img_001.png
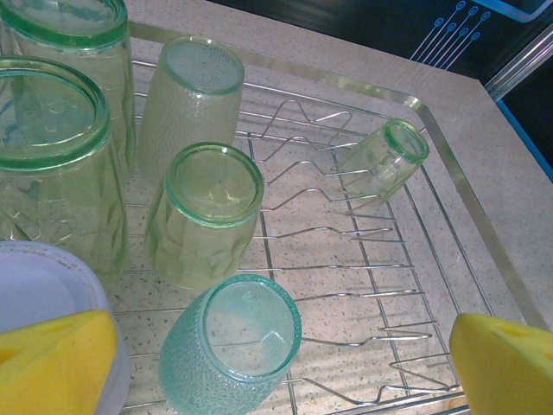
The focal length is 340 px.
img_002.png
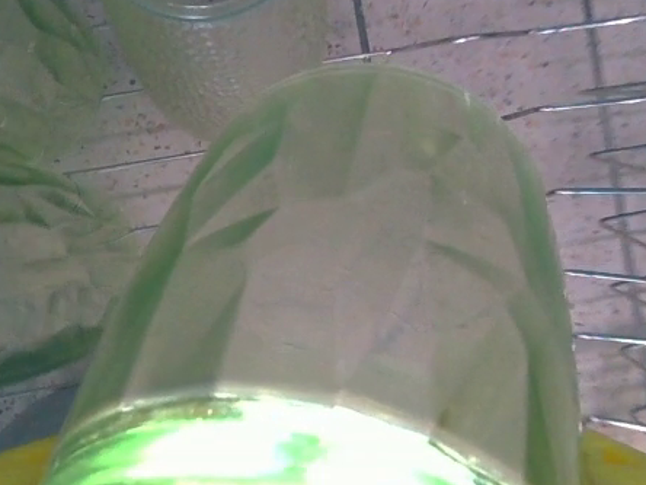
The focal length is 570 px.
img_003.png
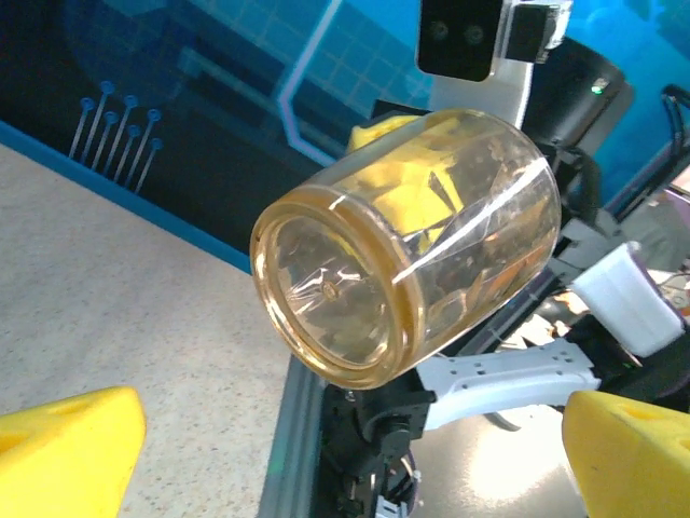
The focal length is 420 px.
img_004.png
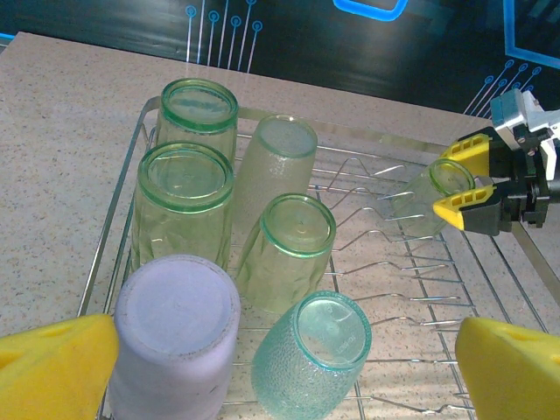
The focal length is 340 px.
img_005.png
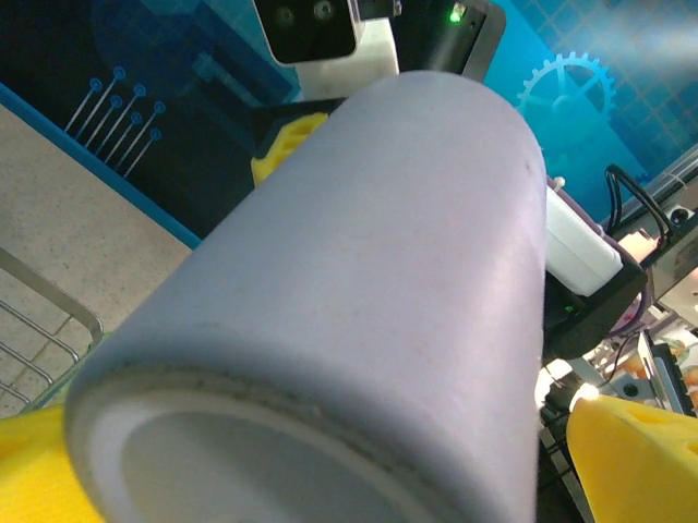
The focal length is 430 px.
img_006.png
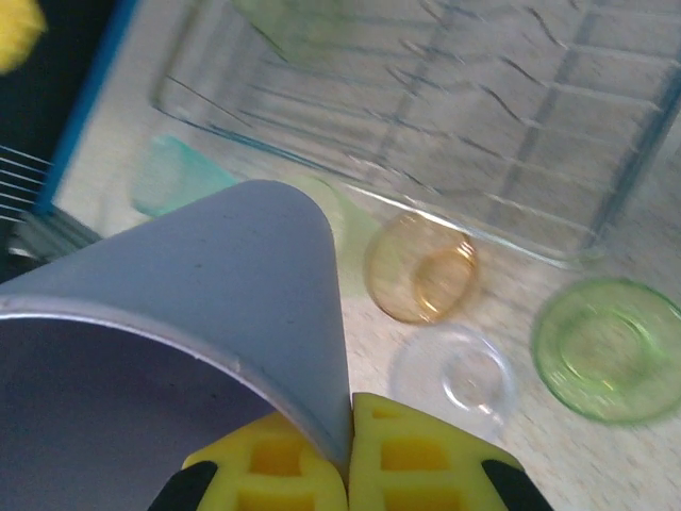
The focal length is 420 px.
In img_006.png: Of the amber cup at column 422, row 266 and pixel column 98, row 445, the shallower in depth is pixel column 98, row 445.
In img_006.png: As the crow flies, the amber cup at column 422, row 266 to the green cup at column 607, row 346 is 5.5in.
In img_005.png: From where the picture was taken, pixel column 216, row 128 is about 26.6in away.
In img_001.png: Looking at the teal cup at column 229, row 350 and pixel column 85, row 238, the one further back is pixel column 85, row 238.
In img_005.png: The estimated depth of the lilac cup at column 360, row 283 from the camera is 2.3in.
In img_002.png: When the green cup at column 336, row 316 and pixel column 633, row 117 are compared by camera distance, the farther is pixel column 633, row 117.
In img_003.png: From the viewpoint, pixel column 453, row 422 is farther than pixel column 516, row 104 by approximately 18.3in.
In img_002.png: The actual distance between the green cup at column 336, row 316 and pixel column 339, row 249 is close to 0.4in.
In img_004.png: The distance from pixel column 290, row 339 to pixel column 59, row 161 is 13.9in.
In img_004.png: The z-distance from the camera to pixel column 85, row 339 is 3.2in.
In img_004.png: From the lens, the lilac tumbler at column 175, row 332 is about 6.2in away.
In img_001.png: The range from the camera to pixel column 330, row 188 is 16.4in.
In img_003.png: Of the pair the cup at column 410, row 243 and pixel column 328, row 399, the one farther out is pixel column 328, row 399.
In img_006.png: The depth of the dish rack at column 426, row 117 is 14.6in.
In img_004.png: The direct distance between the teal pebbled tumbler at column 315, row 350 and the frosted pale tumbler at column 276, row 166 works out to 6.2in.
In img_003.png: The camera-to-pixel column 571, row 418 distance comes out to 3.5in.
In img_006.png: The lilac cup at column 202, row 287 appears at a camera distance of 2.7in.
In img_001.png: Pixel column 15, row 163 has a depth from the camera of 4.9in.
